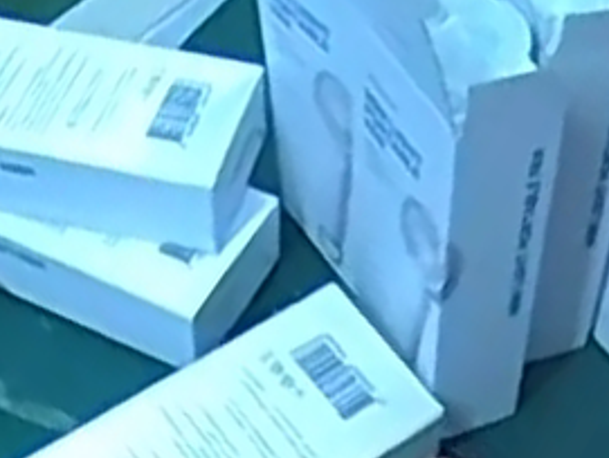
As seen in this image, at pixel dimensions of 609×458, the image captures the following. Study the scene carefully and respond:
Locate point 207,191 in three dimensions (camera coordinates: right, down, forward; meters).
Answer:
(-0.034, -0.013, 0.518)

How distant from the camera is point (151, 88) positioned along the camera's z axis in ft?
1.805

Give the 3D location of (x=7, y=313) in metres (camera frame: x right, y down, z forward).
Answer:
(-0.116, 0.032, 0.579)

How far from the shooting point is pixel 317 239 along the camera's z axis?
591 millimetres

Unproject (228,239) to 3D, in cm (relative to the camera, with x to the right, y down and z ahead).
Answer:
(-2.8, 0.4, 54.3)

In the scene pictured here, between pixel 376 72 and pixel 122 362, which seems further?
pixel 122 362

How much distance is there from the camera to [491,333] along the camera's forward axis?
1.679 feet

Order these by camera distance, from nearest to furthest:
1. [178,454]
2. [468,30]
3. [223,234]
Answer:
1. [468,30]
2. [178,454]
3. [223,234]

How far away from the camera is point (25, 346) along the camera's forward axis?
0.570 meters

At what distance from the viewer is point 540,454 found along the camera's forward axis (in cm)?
61.1

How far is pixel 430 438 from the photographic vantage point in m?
0.511

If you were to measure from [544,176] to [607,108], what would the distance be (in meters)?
0.036

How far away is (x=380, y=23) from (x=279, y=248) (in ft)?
0.548

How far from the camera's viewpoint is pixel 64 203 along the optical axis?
21.37 inches

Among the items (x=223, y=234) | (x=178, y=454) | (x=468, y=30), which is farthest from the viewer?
(x=223, y=234)

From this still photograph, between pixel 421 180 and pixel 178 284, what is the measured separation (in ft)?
0.417

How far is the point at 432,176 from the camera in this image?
17.44 inches

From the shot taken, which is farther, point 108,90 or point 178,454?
point 108,90

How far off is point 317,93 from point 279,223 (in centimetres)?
8.6

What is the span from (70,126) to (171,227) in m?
0.052

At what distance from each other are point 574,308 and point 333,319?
9.5 cm

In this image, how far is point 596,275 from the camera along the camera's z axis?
53.3 centimetres

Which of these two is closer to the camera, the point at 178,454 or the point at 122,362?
the point at 178,454
